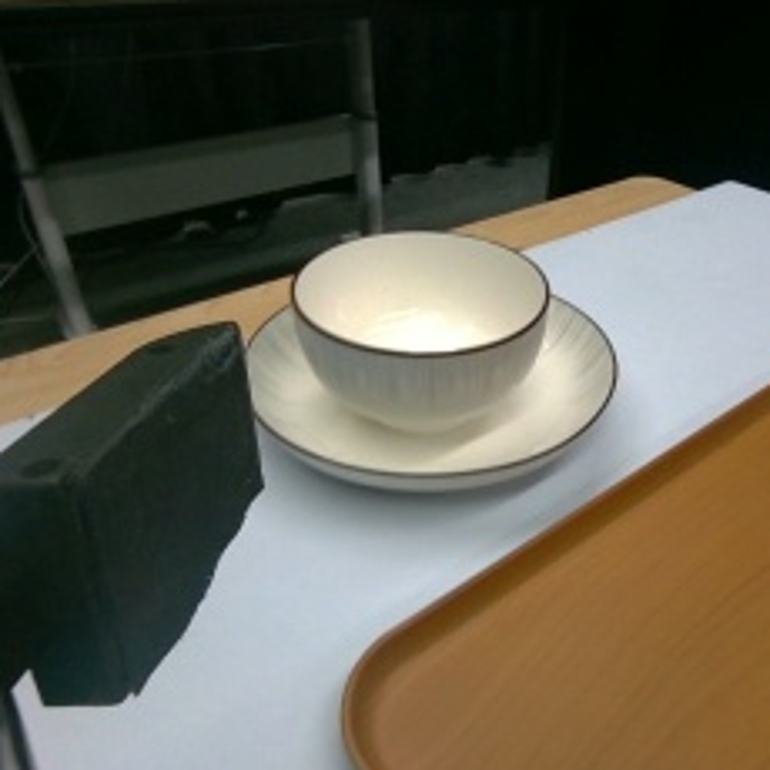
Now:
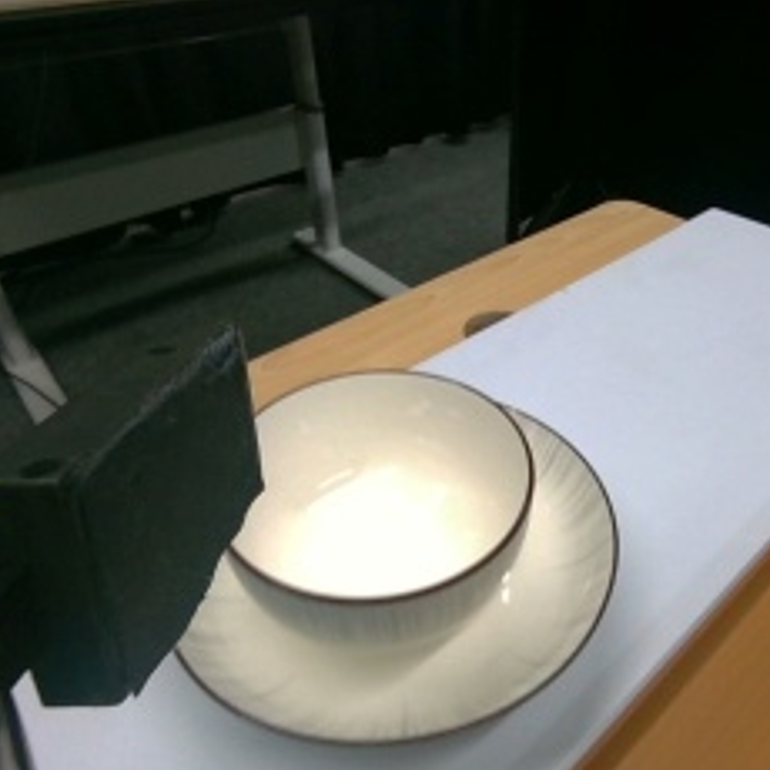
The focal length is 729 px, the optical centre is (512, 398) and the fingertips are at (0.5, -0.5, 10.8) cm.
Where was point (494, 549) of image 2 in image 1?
[508, 336]
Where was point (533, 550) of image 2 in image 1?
[548, 379]
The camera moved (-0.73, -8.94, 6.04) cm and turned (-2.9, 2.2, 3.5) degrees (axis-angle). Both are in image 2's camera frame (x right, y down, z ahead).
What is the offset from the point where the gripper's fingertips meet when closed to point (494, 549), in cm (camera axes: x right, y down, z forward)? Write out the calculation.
In image 1: (508, 336)
Lens distortion: small
Without the rotation = (508, 336) rotated by (2.9, -2.2, -3.5) degrees = (475, 300)
Parallax in y = 300 - 549 = -249 px
Pixels from centre = 300 - 398 = -98 px
Depth = (focal length * move down - pixels from centre * move ahead) / parallax = (729 * (-8.94) - (-98) * 6.04) / (-249) = (-6517.26 - (-591.92)) / (-249) = -5925.34 / (-249) = 23.8 cm
Right of the camera = (x - centre x) * depth / focal length = (494 - 512) * 23.8 / 729 = -0.6 cm
Down from the camera = (y - centre y) * depth / focal length = (549 - 398) * 23.8 / 729 = 4.9 cm
From the fingertips = (right, down, depth) - fingertips = (-0.6, 4.9, 23.8) - (0.5, -0.5, 10.8) = (-1.1, 5.4, 13.0) cm
Is that point where the fingertips would close? no
